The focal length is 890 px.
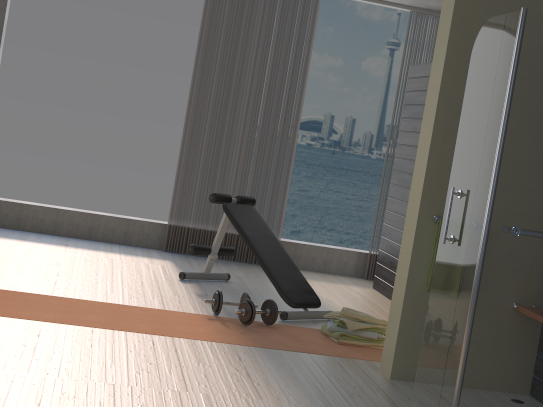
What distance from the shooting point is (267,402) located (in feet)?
14.2

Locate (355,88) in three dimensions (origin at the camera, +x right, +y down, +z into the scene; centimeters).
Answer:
(366, -501, 3838)

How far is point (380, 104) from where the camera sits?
3803cm

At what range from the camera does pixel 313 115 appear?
39043 mm

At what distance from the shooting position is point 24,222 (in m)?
8.37

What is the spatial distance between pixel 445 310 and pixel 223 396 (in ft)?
3.99

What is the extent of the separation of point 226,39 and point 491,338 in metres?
4.95

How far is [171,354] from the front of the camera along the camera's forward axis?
4.91 meters

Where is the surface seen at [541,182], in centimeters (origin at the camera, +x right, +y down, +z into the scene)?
(131, -10, 429)

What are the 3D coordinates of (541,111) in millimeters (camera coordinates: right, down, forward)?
(1305, -445, 4251)

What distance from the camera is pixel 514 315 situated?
4.34 meters

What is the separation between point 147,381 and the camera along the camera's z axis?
4.35m

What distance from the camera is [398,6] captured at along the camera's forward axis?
8672 millimetres

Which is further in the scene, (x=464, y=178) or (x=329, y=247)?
(x=329, y=247)

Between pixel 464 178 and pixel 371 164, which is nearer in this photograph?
pixel 464 178

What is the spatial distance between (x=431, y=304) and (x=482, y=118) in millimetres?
1043

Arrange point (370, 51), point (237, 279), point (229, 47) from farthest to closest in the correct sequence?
point (370, 51), point (229, 47), point (237, 279)

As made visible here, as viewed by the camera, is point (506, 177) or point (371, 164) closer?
point (506, 177)

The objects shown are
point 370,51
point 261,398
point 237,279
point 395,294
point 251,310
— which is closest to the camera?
point 261,398

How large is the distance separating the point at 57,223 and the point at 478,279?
513 centimetres

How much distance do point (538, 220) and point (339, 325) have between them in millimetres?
1918

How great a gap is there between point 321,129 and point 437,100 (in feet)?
112

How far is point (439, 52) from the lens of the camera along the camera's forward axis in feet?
16.8
